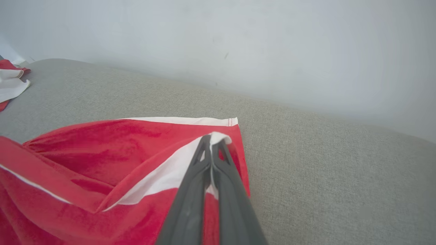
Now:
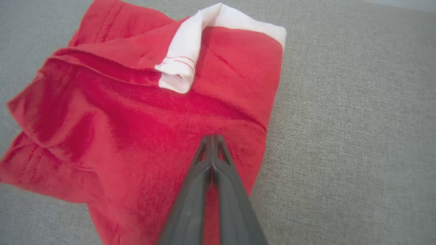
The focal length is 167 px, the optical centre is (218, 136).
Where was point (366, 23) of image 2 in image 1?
[304, 137]
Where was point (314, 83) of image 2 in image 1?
[259, 182]
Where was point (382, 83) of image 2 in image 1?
[307, 187]
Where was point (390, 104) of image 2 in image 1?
[310, 204]
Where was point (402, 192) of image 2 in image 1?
out of view
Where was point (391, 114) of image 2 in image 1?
[310, 212]
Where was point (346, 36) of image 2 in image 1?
[288, 147]
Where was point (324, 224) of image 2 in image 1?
out of view
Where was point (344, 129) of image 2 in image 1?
[274, 221]
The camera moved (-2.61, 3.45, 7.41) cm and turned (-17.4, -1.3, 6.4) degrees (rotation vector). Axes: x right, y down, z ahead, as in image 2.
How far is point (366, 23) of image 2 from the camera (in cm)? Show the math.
Match in image 1: (304, 137)
Lens distortion: too large to triangulate
Depth ≈ 17.6 cm
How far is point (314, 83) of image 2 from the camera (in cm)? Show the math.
Match in image 1: (259, 182)
Lens distortion: small
With the camera's turn undone = (259, 182) rotated by (17.4, 1.3, -6.4) degrees = (264, 125)
Disparity in x = 264 - 314 = -50 px
Pixels from centre = 264 - 218 = 46 px
Depth = (focal length × move right - pixels from centre × move ahead) / disparity = (167 × (-2.61) - 46 × 7.41) / (-50) = (-435.87 - 340.86) / (-50) = -776.73 / (-50) = 15.5 cm
